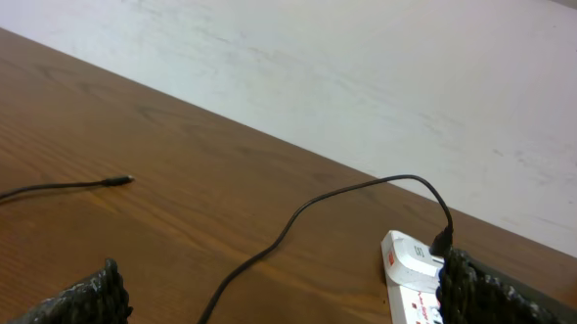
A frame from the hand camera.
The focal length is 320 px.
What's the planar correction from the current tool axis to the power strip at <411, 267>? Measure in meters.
right: 0.138, then down: 0.148
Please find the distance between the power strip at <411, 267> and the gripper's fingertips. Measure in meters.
0.273
